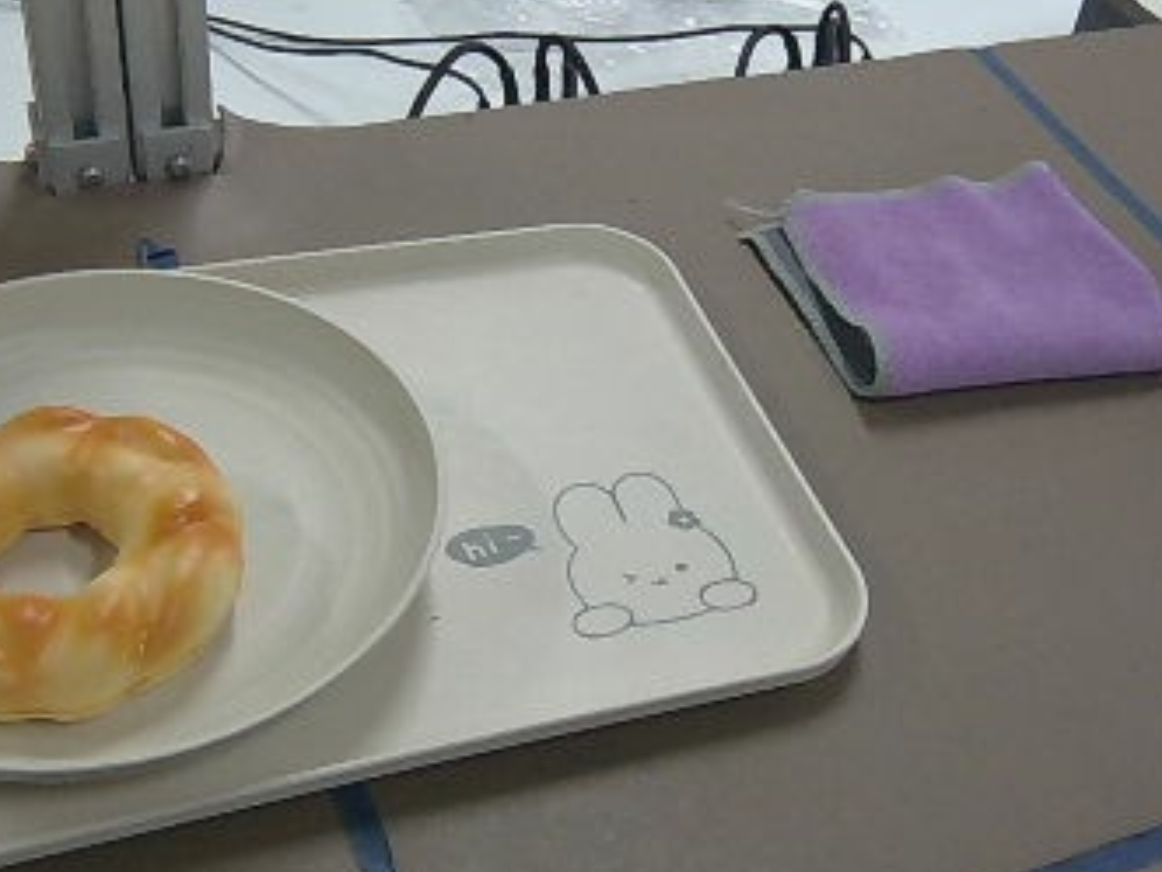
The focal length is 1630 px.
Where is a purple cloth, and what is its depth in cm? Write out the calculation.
Pixel: (946, 285)
Endpoints: (791, 296), (1139, 262)
Size in pixels = sqrt((1139 - 791)^2 + (296 - 262)^2) = 350 px
Physical size: about 13.6 cm
Distance = focal length * physical size / size in pixels = 1630 * 13.6 / 350 = 63.3 cm
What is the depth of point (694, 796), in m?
0.448
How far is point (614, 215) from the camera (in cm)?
65.0
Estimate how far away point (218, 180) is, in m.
0.634
